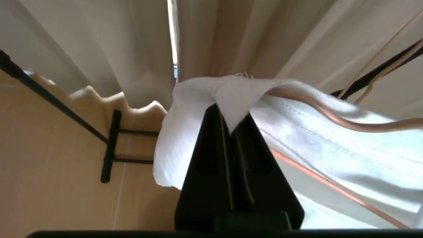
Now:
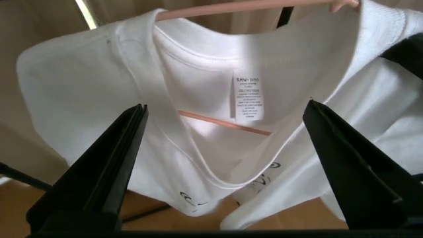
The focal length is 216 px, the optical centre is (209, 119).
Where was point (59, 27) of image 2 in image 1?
out of view
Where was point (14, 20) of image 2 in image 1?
out of view
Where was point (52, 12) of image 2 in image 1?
out of view
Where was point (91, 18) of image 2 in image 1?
out of view
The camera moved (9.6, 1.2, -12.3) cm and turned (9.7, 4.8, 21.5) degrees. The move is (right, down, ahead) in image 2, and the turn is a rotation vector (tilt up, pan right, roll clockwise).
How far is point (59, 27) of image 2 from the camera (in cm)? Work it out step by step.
In image 1: out of view, so can't triangulate
Estimated depth ≈ 61.1 cm
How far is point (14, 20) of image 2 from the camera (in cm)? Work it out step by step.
In image 1: out of view, so can't triangulate
Estimated depth ≈ 56.3 cm
